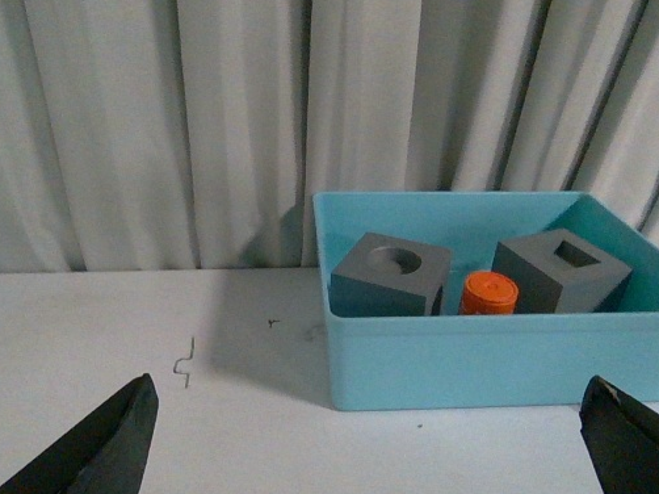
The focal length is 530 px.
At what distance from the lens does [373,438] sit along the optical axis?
1.344ft

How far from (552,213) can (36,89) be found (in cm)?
56.3

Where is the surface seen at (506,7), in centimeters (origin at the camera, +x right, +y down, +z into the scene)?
(16.4, -22.3, 50.2)

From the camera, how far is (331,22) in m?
0.479

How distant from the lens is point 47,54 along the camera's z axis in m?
0.479

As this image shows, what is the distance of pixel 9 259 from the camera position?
0.591 m

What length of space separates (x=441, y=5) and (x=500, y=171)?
0.196 m

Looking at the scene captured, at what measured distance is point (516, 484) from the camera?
0.376 metres

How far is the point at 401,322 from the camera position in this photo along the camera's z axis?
0.377 m

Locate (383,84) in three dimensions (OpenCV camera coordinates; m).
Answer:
(0.053, -0.157, 0.518)

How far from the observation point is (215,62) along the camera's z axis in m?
0.492

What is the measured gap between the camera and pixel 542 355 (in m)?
0.410

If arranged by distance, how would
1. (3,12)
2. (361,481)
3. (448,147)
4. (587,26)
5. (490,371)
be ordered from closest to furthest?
1. (361,481)
2. (490,371)
3. (3,12)
4. (587,26)
5. (448,147)

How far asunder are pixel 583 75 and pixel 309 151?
28.6 centimetres

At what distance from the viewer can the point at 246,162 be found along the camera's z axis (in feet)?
1.808

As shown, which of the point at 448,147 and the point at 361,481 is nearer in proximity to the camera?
the point at 361,481

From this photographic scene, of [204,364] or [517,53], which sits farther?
[517,53]

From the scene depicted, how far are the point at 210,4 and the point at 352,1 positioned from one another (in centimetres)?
12.5

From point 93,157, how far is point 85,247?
4.55 inches

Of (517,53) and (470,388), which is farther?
(517,53)

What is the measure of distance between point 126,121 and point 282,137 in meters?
0.157

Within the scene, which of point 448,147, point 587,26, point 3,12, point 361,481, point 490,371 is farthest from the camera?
point 448,147

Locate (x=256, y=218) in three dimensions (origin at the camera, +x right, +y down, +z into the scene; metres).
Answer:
(-0.083, -0.032, 0.594)
